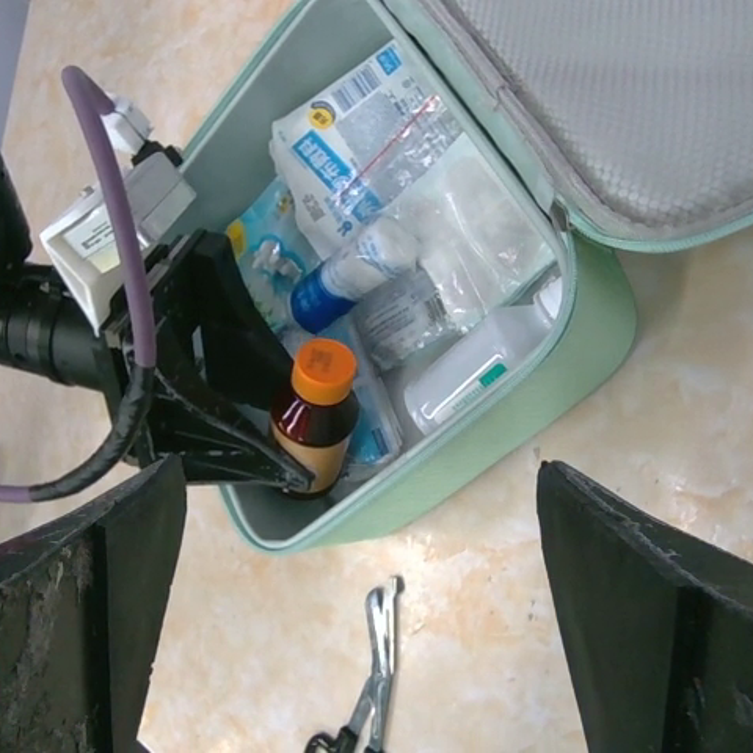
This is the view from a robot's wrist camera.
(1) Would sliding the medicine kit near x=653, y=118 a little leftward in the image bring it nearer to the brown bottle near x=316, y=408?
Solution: yes
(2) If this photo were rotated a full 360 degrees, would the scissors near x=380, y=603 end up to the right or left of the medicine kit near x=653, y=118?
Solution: left
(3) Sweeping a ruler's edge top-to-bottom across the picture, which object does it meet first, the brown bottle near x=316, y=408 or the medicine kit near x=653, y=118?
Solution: the medicine kit
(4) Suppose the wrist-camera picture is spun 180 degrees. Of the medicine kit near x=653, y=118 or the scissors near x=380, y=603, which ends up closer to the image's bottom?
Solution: the medicine kit
